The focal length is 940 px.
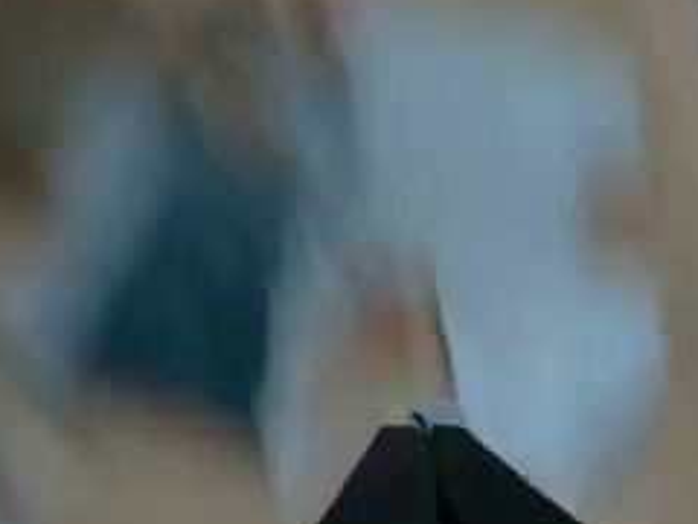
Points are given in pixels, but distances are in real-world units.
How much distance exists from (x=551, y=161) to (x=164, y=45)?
0.155 m

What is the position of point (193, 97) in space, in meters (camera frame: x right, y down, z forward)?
(-0.056, -0.059, 0.342)

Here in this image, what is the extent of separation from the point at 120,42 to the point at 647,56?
0.230m

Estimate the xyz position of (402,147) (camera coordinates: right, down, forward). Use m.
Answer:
(0.020, -0.042, 0.353)

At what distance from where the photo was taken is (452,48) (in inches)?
15.21

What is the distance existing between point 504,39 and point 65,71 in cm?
18.1

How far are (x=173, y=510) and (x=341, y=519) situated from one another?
22.1 cm

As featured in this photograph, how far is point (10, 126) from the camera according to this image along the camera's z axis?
12.74 inches

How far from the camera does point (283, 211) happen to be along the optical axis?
12.97 inches

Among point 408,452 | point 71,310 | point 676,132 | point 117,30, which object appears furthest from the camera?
point 676,132

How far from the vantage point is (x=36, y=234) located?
0.311m

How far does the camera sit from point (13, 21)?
341 mm

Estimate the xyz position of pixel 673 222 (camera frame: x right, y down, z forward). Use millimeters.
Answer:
(134, -16, 390)

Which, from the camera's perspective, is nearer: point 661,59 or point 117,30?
point 117,30

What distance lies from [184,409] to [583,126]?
0.201 m

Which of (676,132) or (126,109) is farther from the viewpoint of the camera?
(676,132)

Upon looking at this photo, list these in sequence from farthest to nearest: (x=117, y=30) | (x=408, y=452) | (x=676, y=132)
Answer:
(x=676, y=132) > (x=117, y=30) > (x=408, y=452)

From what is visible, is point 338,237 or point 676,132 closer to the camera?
point 338,237

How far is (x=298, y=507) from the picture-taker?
297 millimetres

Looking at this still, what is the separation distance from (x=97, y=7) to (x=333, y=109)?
0.314 feet

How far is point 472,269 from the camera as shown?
340mm

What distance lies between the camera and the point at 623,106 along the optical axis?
403mm

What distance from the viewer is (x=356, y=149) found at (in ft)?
1.138
